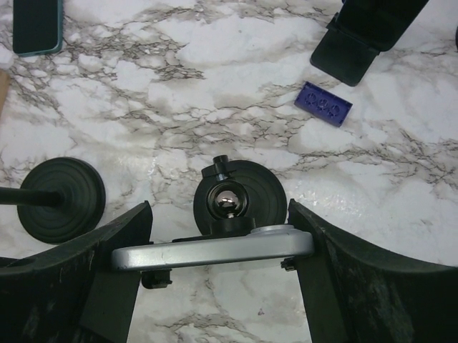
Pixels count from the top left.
[request] Work out how far the purple brick at 315,100 is from the camera's viewpoint. (Unit: inches)
[reply] Roughly 13.7 inches from the viewpoint.
[request] If you measured the purple brick at 315,100 with a tape, what would you get along its longest side? (Unit: inches)
[reply] I'd put the purple brick at 315,100 at 2.5 inches.
[request] Work out how far the phone at 37,18 is from the purple brick at 315,100. (Unit: inches)
[reply] I'd say 16.1 inches.
